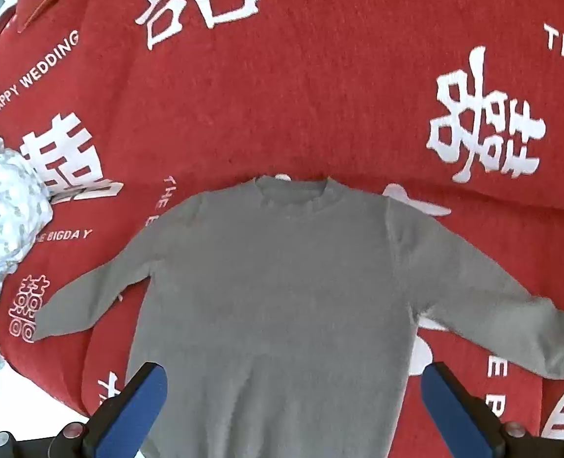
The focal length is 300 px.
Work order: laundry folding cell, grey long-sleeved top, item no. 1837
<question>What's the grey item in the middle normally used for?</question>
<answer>Wearing on the upper body</answer>
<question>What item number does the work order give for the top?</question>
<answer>The work order lists it as item no. 1837.</answer>
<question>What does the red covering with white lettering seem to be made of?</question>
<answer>Woven or knitted fabric</answer>
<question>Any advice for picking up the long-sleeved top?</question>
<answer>Pinch a fold of cloth and lift gently</answer>
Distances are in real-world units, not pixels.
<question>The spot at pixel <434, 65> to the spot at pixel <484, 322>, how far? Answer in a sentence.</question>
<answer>It comes to 0.332 meters.</answer>
